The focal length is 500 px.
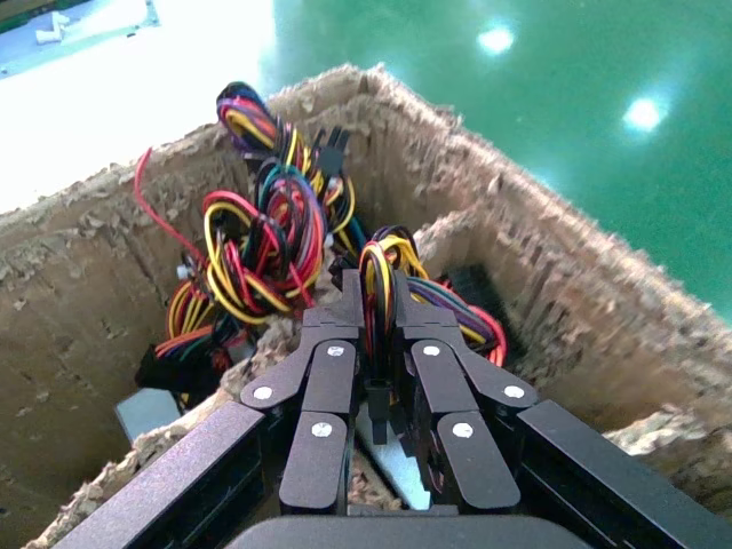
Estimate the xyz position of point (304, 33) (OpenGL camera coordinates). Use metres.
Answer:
(-0.262, 1.025, -2.118)

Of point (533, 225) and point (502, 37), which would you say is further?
point (502, 37)

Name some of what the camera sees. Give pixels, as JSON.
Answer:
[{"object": "power supply", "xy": [396, 463]}]

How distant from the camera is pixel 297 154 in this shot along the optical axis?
0.216m

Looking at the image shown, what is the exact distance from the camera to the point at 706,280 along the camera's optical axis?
54.58 inches

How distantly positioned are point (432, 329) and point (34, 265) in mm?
180

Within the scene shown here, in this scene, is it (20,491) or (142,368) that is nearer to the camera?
(142,368)

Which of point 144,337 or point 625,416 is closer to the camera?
point 625,416

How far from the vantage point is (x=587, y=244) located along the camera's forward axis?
0.196 m

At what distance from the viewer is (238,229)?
0.704ft

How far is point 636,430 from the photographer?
0.561 ft

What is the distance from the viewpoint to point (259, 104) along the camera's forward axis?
213 millimetres

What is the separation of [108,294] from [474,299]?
0.181 meters

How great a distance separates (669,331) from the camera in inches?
7.08

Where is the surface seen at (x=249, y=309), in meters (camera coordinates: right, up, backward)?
(-0.047, -0.014, -0.200)

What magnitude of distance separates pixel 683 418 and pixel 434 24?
2.257 meters

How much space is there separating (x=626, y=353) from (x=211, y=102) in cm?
64.5

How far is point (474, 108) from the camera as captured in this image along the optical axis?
5.970 feet
